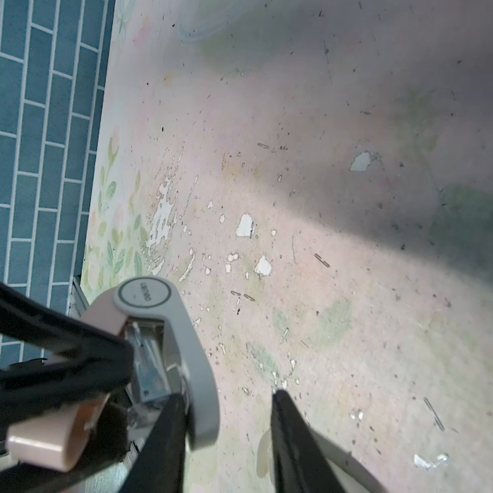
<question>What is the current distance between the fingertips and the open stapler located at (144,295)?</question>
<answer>~5.3 centimeters</answer>
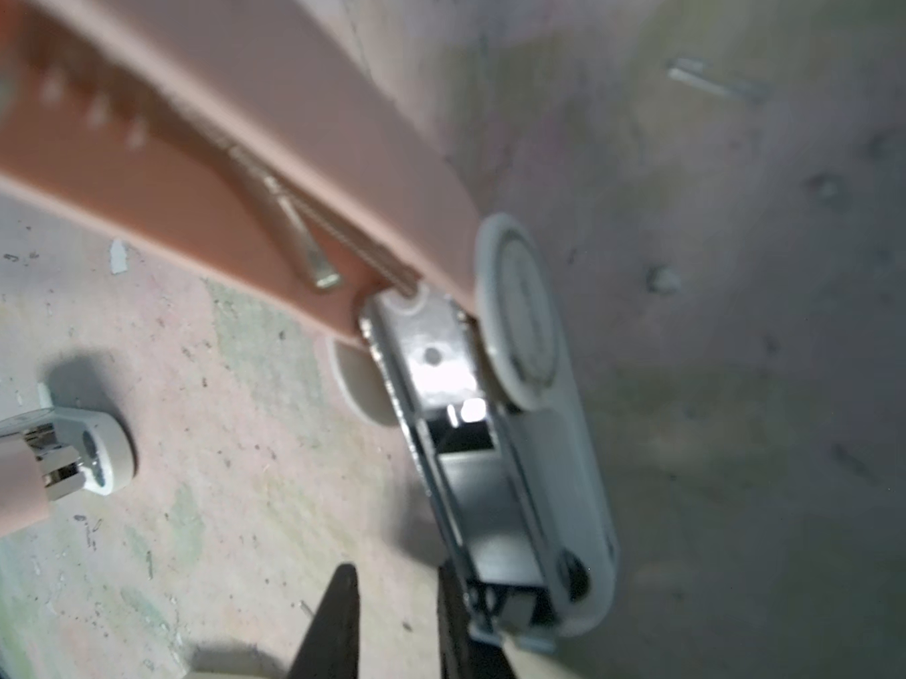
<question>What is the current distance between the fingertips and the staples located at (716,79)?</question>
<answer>~9.8 centimeters</answer>
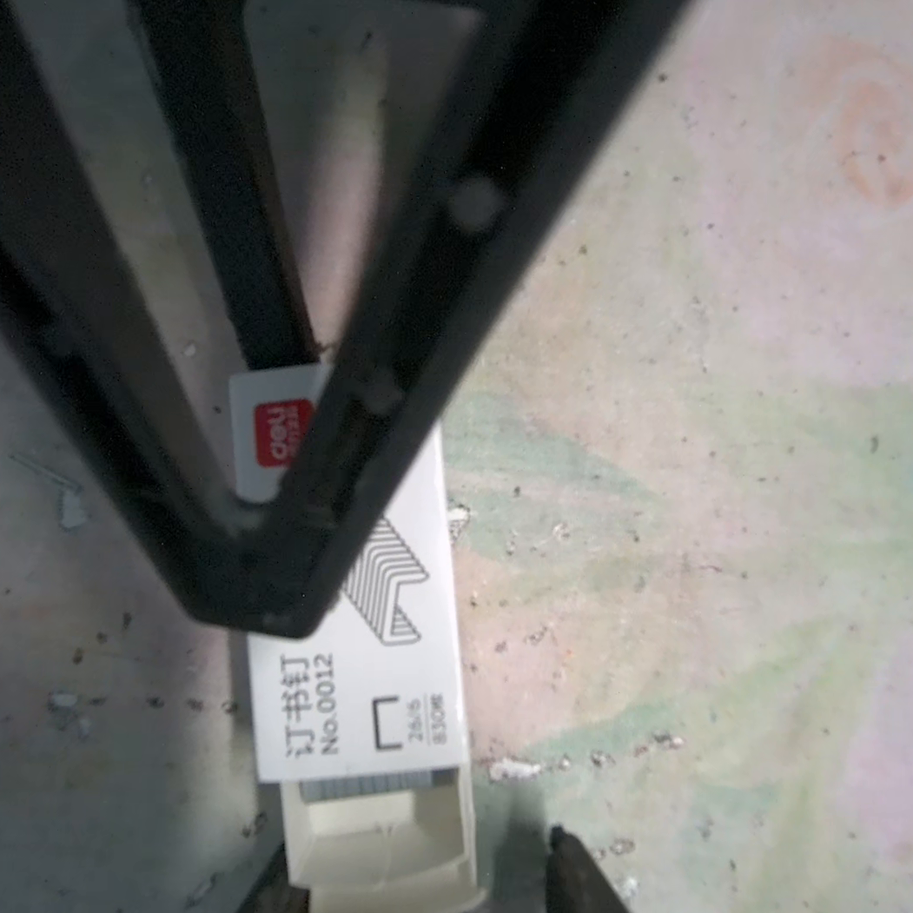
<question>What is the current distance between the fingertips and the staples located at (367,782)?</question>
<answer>~2.3 centimeters</answer>
